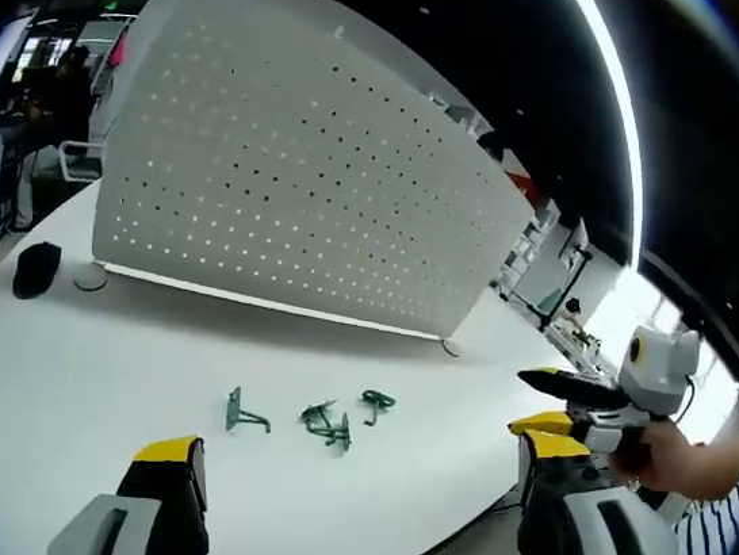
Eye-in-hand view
Of pixel [447, 232] and pixel [257, 119], which is a longer way from the camera? Pixel [447, 232] is deeper.
In terms of distance from the camera, does pixel [401, 317] exceed pixel [364, 386]? Return a boolean. true
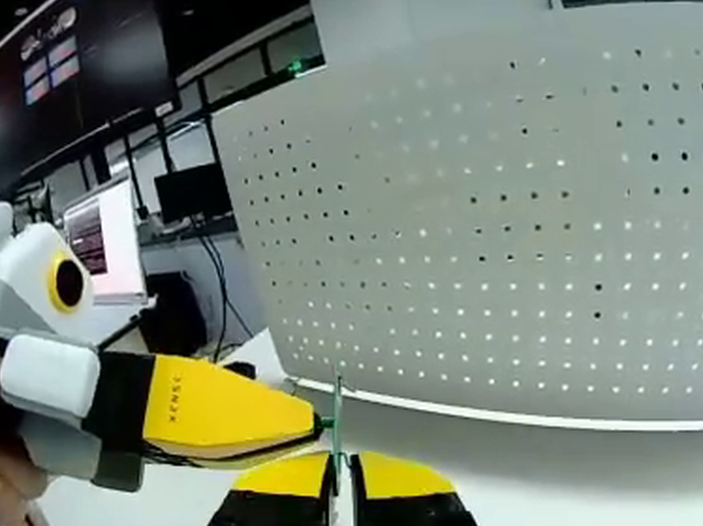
Of pixel [123, 468] and pixel [322, 29], which is a longer way from the camera? Pixel [322, 29] is deeper.
In terms of distance from the camera, does pixel [594, 348] exceed pixel [46, 192]? Return a boolean. false
